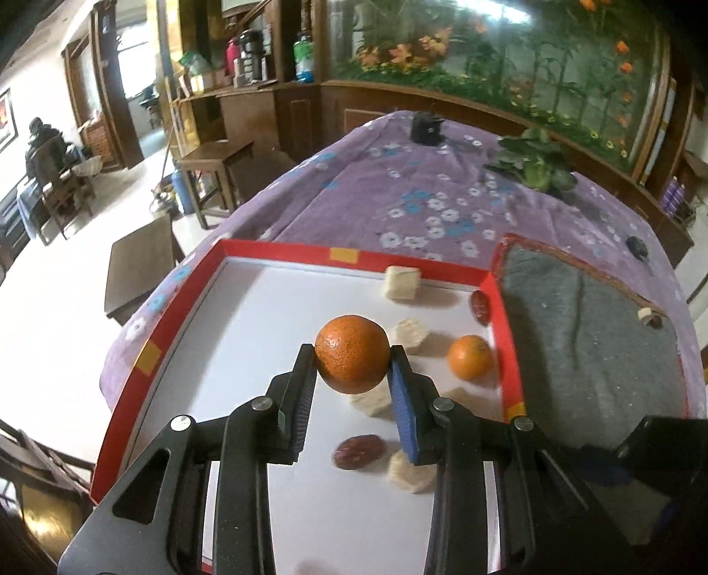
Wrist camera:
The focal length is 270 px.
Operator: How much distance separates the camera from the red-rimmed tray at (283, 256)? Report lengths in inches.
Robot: Approx. 9.7 inches.
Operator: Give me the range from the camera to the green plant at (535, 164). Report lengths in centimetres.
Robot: Approx. 35.6 centimetres.
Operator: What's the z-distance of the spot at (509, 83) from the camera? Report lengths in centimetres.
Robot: Approx. 85.2 centimetres.
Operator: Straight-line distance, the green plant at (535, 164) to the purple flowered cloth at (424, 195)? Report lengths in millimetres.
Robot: Approx. 236 millimetres.
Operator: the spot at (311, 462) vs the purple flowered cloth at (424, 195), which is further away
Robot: The purple flowered cloth at (424, 195).
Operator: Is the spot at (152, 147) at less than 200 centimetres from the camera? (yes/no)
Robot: No.
